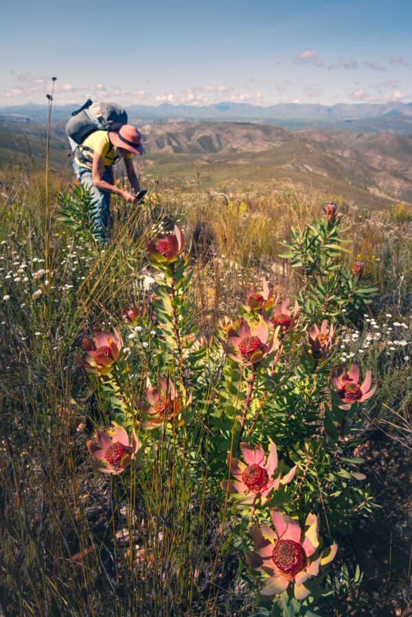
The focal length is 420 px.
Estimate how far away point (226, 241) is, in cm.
382.5
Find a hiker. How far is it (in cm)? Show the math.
Position in the image: (100, 156)
Edges: (99, 103), (103, 242)
Size in the image = sqrt((103 - 99)^2 + (242 - 103)^2) = 139 px
Real size ≈ 116.0 cm
Distance = focal length * real size / size in the image = 420 * 116.0 / 139 = 350.5 cm
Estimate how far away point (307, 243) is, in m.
2.641
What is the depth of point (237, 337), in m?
1.461
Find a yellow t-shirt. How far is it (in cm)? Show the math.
Position in the image: (99, 147)
Edges: (76, 152), (130, 152)
Size in the image = 130 - 76 = 54 px
Real size ≈ 45.3 cm
Distance = focal length * real size / size in the image = 420 * 45.3 / 54 = 352.3 cm
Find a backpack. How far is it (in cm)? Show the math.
Position in the image: (94, 121)
Edges: (66, 132), (123, 109)
Size in the image = sqrt((123 - 66)^2 + (132 - 109)^2) = 61 px
Real size ≈ 52.3 cm
Distance = focal length * real size / size in the image = 420 * 52.3 / 61 = 360.1 cm
